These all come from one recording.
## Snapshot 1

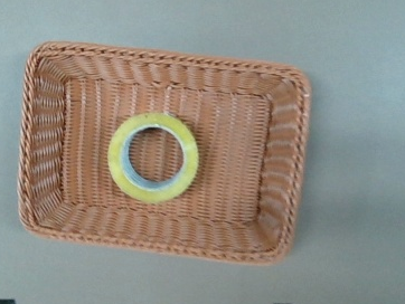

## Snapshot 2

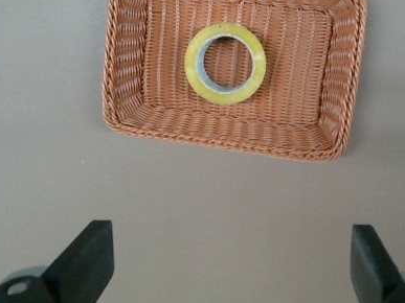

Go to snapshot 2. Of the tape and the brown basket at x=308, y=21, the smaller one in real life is the tape.
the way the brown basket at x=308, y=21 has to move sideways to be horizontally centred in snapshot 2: left.
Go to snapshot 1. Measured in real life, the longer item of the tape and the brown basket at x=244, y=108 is the brown basket.
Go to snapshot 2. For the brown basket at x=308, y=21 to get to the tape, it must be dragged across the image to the left.
